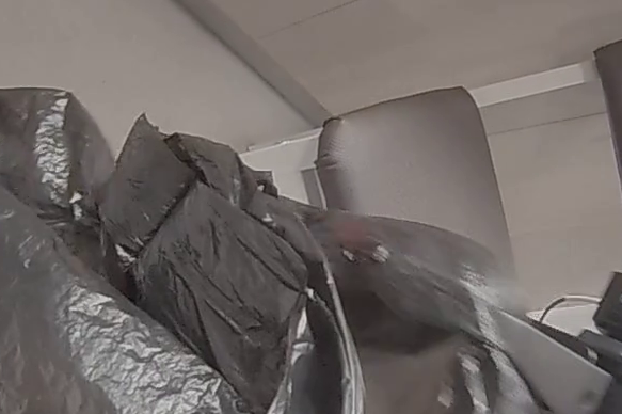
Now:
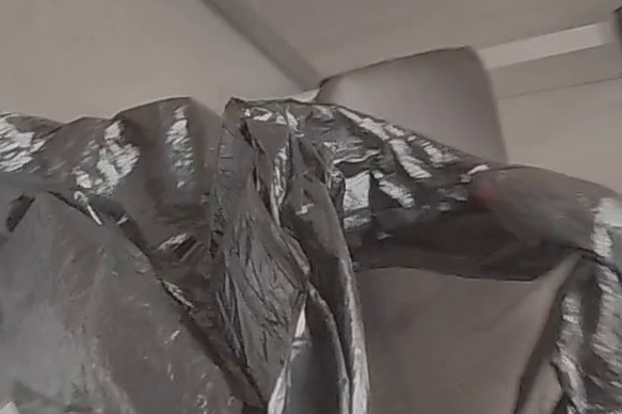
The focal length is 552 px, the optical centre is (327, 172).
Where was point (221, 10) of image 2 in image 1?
[237, 52]
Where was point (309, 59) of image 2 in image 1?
[319, 98]
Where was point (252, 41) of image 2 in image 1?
[265, 80]
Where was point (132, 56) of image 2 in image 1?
[156, 94]
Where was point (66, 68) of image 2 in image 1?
[96, 105]
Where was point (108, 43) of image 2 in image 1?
[134, 82]
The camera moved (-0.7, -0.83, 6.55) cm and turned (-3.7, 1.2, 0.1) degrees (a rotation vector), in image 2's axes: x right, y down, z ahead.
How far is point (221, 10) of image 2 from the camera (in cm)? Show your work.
Same point in image 1: (237, 52)
Lens distortion: small
Corrected for the turn = (237, 52) rotated by (3.7, -1.2, -0.1) degrees = (223, 14)
Disparity in y = 14 − 10 = 4 px, too small to triangulate
Depth by eye ≈ 89.0 cm
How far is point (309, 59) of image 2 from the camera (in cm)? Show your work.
Same point in image 1: (319, 98)
Lens distortion: small
Corrected for the turn = (319, 98) rotated by (3.7, -1.2, -0.1) degrees = (307, 61)
Disparity in x = 307 − 309 = -2 px, too small to triangulate
Depth by eye ≈ 90.6 cm
